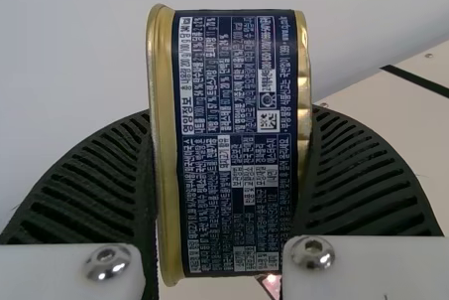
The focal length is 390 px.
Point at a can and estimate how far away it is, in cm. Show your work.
Location: (230, 70)
Edges: (225, 10), (240, 274)
Apparent size = √((240 − 225)² + (274 − 10)²) = 264 px
Real size ≈ 7.9 cm
Depth = focal length × real size / apparent size = 390 × 7.9 / 264 = 11.7 cm
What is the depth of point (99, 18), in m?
0.454
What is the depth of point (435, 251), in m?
0.068
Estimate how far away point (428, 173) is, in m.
0.482
